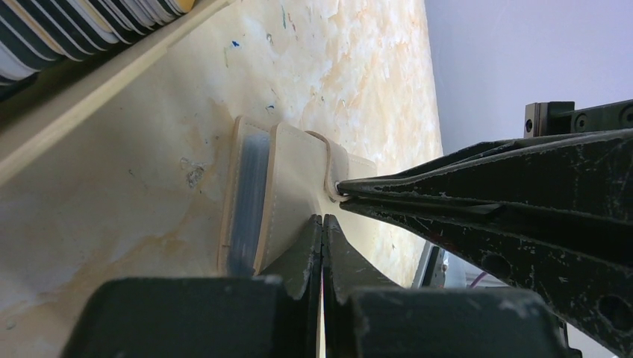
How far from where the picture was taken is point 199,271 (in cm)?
12.7

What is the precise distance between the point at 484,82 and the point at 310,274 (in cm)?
56.3

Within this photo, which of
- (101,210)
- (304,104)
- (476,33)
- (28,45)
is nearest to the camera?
(28,45)

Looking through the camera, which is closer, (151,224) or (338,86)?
(151,224)

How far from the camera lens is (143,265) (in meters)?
0.108

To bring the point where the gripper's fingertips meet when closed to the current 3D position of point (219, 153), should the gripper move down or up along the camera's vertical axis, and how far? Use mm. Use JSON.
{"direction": "up", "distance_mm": 30}

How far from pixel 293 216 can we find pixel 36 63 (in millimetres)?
93

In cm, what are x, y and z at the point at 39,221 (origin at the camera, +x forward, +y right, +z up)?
(8.4, -7.4, -1.1)

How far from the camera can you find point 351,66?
246 millimetres

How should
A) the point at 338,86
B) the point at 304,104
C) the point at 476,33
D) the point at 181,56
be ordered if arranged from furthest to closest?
the point at 476,33
the point at 338,86
the point at 304,104
the point at 181,56

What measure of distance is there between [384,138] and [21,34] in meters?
0.270

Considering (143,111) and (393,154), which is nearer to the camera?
(143,111)

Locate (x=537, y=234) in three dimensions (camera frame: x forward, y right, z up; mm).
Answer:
(94, 63, -16)

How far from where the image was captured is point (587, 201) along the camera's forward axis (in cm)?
7.8

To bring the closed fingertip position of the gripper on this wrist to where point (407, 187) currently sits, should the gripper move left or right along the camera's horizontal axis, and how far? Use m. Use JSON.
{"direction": "right", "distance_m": 0.034}

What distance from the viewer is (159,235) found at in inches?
4.44

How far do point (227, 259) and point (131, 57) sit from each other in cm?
9.3

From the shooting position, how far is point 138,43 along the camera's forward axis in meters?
0.079

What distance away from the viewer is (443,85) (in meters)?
0.564

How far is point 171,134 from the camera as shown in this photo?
0.117 metres

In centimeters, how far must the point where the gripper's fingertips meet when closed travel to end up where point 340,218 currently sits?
3.2

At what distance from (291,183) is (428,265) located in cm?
36.3

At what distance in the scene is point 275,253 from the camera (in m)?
0.125

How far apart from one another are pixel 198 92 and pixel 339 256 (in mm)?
85

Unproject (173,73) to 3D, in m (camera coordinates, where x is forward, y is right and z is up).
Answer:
(0.118, -0.054, 0.039)

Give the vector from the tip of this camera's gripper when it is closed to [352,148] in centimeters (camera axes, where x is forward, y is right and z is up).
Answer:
(9.8, 2.4, 4.3)

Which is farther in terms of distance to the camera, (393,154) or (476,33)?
(476,33)
